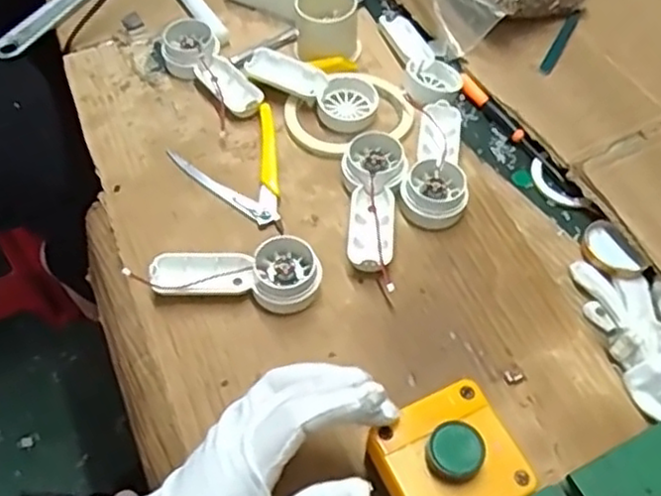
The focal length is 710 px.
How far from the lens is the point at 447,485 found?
1.181 feet

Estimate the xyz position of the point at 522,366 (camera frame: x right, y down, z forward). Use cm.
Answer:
(12.3, 7.6, 45.6)

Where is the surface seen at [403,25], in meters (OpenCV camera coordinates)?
(0.066, -0.201, 0.642)

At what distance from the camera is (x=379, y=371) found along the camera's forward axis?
1.483 feet

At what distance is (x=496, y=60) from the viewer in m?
0.608

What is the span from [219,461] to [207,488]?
0.54 inches

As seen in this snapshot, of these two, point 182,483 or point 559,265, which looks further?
point 559,265

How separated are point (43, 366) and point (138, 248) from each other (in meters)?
0.787

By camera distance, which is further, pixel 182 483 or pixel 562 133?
pixel 562 133

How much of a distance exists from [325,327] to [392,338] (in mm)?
45

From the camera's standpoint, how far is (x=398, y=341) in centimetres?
46.5

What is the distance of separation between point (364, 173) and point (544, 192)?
14.3cm

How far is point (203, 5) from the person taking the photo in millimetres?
634

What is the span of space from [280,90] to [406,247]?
178 millimetres

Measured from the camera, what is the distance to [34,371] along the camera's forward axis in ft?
3.871

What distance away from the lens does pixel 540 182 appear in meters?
0.552

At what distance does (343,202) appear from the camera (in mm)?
528

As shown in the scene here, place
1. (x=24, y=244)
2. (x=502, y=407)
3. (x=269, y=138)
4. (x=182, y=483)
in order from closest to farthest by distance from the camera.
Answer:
(x=182, y=483)
(x=502, y=407)
(x=269, y=138)
(x=24, y=244)

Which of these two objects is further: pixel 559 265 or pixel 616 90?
pixel 616 90

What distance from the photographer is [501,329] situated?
470mm

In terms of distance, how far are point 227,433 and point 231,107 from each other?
0.972ft

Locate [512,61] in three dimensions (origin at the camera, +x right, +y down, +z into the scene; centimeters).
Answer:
(15.6, -16.0, 60.9)

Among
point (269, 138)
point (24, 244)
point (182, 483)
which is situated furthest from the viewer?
point (24, 244)
